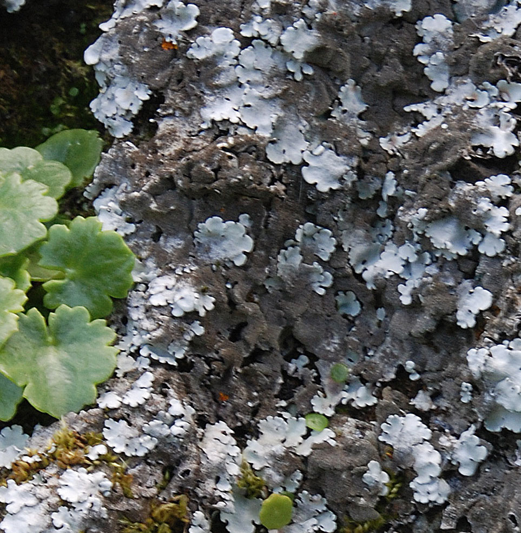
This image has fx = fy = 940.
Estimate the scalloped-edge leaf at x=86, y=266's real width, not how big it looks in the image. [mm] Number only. 28
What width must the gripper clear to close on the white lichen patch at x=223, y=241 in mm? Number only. 17
